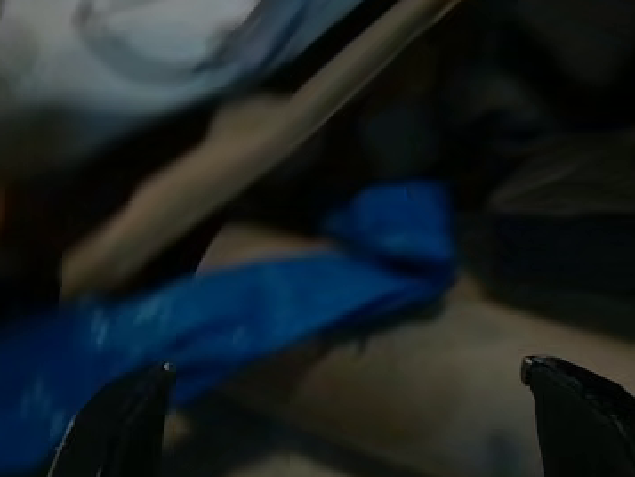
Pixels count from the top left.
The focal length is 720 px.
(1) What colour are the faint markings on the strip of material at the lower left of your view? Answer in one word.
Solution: White
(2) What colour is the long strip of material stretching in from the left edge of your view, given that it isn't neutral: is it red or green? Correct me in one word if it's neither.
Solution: Blue
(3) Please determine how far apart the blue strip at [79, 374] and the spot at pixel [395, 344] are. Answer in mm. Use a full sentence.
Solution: The segment joining the blue strip at [79, 374] and the spot at pixel [395, 344] has a length of 55 millimetres.
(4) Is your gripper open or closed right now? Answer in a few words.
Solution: Open, with fingers wide apart
